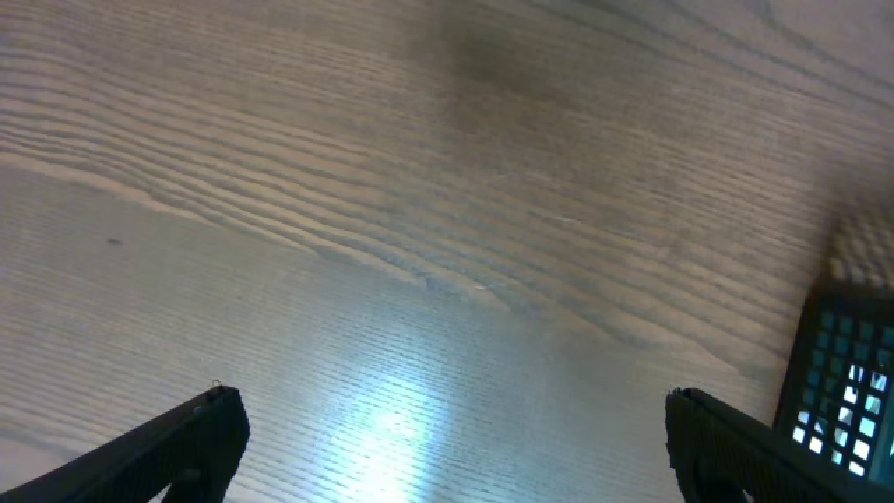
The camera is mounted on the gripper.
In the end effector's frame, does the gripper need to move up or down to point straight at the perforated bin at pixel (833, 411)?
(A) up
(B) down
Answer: B
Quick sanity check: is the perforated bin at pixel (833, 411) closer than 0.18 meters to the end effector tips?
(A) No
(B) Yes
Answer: A
